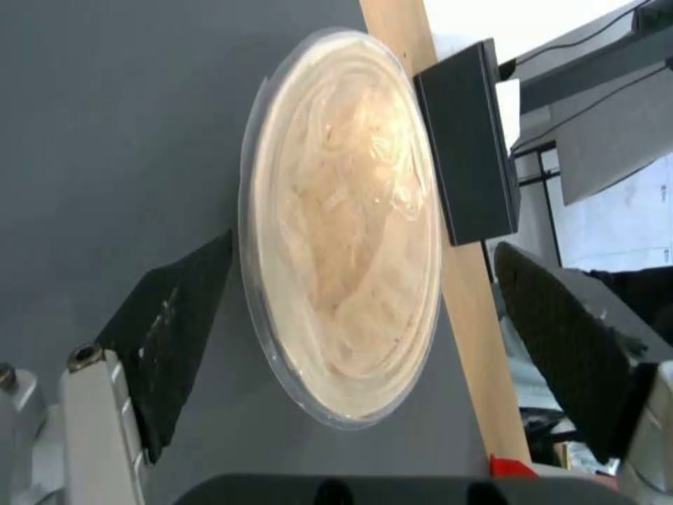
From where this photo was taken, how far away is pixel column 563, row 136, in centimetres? The estimated depth of pixel column 563, row 136 from the camera is 160.2 centimetres.
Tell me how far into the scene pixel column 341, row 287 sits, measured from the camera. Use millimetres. The camera sees pixel column 341, row 287 at a depth of 212 millimetres.
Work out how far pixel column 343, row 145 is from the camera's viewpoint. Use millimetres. Along the camera's viewing axis, pixel column 343, row 145 is 235 millimetres out.
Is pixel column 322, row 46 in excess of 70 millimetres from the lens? yes
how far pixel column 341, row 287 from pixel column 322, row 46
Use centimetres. Between pixel column 341, row 287 and pixel column 322, row 46, the distance is 10.3 centimetres.
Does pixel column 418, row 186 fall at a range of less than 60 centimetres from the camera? yes
